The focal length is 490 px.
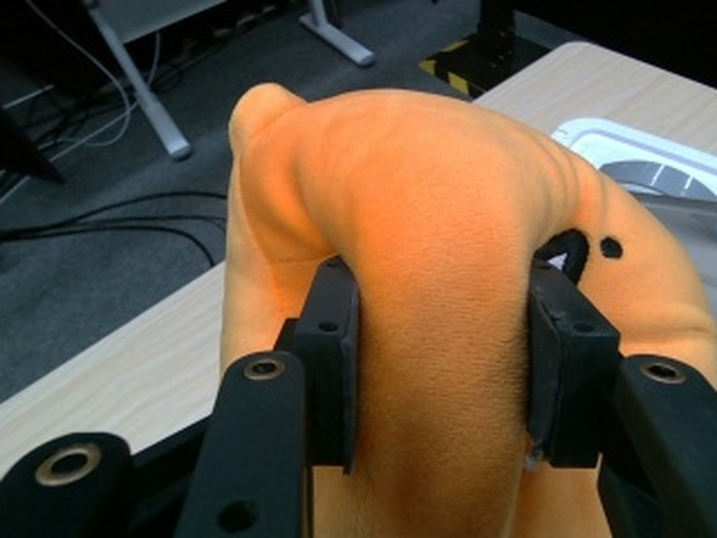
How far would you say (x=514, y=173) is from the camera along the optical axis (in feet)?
0.30

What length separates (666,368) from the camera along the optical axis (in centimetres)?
6.8

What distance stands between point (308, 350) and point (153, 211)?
5.269 feet

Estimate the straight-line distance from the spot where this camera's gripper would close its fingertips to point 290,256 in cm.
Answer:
3.7

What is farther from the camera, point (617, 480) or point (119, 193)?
point (119, 193)

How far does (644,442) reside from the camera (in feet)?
0.19

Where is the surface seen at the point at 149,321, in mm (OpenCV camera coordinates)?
(-183, 46, 440)

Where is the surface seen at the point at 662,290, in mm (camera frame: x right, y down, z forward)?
(73, 5, 111)

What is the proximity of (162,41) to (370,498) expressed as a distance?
2.38m

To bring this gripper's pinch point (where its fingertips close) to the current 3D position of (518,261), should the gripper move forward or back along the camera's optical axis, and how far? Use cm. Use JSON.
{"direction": "back", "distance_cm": 2.7}

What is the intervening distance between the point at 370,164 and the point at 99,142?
2.05 m

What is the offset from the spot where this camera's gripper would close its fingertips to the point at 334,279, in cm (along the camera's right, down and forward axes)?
(-2.2, -0.6, -2.0)

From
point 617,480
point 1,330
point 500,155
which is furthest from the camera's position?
point 1,330

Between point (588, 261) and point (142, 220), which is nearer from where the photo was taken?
point (588, 261)

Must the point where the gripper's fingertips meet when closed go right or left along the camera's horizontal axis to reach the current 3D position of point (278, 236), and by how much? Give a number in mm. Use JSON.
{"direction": "left", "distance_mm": 37}

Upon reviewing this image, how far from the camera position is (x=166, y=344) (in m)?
0.42

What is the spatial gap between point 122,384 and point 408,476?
379 mm

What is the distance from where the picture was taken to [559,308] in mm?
79

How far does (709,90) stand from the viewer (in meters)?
0.49

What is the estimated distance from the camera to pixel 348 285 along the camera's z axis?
90 millimetres

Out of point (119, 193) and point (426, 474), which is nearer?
point (426, 474)

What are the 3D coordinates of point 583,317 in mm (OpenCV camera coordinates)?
(36, 8, 76)

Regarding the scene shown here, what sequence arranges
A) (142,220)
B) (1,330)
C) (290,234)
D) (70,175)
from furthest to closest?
(70,175)
(142,220)
(1,330)
(290,234)

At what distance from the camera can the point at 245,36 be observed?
2171mm

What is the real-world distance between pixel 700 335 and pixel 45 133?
2.28m

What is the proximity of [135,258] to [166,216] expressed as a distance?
0.549 feet

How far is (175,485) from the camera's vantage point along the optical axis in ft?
0.23
